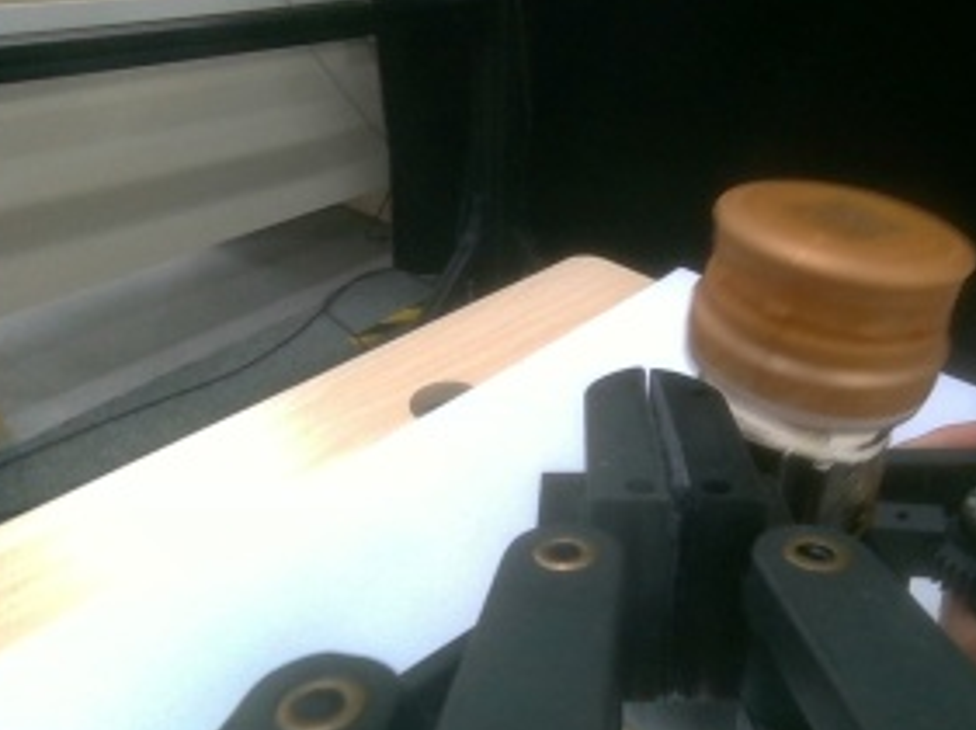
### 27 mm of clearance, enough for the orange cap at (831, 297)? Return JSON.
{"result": false}

